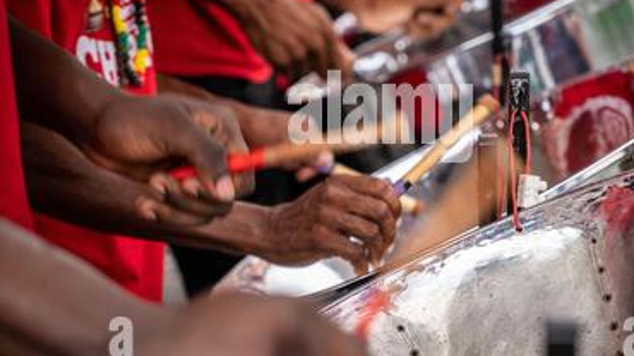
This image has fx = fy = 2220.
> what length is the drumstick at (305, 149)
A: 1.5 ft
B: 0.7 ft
B
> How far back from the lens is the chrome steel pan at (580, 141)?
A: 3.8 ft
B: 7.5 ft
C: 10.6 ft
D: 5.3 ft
B
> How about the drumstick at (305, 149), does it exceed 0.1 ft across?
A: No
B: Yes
A
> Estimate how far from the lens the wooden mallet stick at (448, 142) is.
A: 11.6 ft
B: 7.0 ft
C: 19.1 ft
B
